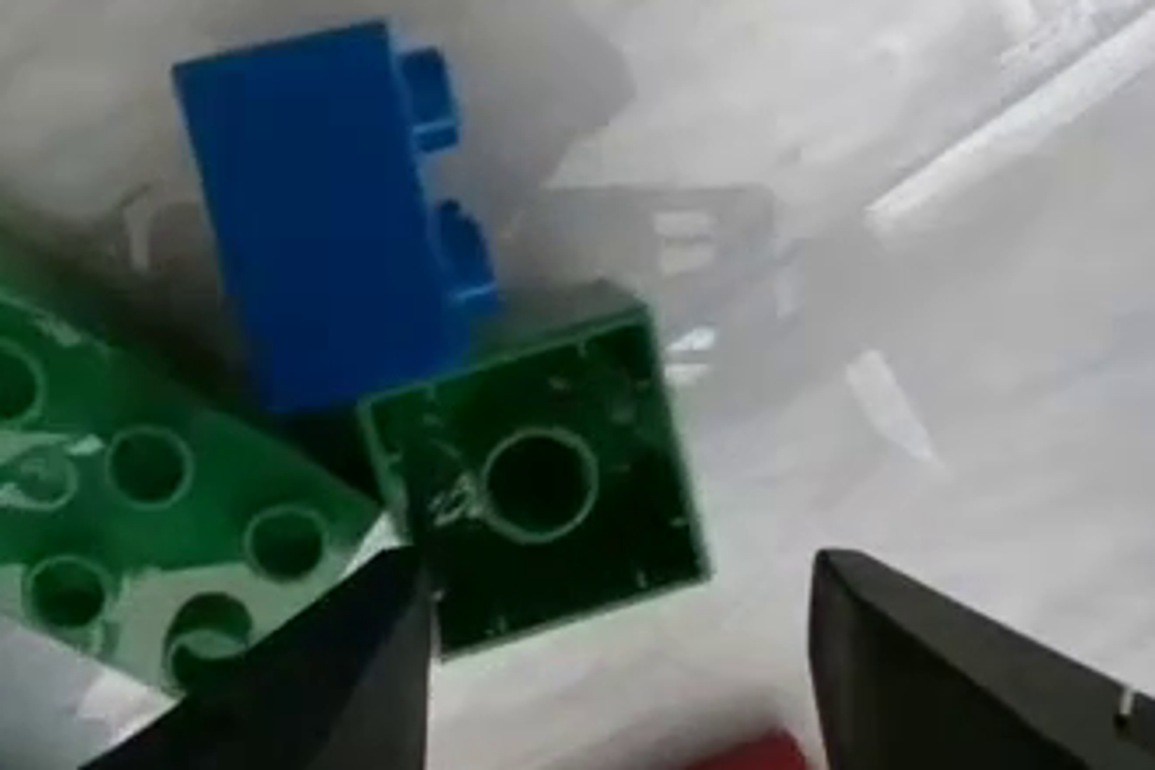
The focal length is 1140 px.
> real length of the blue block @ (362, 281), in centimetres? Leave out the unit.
3.3
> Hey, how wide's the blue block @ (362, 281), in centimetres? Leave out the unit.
2.0
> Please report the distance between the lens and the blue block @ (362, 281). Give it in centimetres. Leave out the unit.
10.8
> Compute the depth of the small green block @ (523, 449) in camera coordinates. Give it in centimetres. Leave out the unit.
12.0
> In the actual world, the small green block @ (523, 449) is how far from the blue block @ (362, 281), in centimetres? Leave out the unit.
2.5
